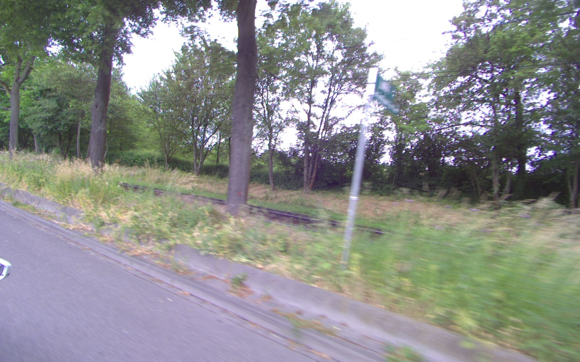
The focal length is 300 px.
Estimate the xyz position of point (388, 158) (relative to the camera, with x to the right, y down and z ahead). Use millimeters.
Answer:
(7480, -2278, 23049)

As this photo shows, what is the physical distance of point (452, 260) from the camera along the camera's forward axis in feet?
12.2

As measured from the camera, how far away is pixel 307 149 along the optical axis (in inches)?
879

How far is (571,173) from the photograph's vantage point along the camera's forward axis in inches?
569

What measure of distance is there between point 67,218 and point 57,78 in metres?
35.1

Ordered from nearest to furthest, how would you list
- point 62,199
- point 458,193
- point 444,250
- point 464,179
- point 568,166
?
point 444,250, point 62,199, point 568,166, point 458,193, point 464,179

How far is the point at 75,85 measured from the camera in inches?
1306

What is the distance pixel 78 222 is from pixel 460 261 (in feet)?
22.9

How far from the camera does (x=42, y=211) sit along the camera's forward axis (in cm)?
708

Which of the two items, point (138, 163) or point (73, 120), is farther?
point (73, 120)

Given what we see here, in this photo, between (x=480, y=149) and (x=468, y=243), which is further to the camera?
(x=480, y=149)

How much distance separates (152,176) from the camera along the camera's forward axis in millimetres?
27034

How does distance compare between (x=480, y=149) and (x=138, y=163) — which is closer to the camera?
(x=480, y=149)

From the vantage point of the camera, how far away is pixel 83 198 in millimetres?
6243

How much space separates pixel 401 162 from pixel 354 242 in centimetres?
1757

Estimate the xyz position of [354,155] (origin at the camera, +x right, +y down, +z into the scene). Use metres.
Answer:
(4.58, -2.34, 21.60)

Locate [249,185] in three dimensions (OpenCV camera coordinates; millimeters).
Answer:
(-1109, -102, 7963)

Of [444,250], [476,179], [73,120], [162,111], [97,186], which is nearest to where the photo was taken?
[444,250]

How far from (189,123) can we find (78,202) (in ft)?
67.9

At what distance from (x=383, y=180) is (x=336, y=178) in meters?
3.61

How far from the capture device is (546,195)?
17.9m

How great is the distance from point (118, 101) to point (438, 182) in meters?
33.7

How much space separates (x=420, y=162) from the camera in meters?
22.4
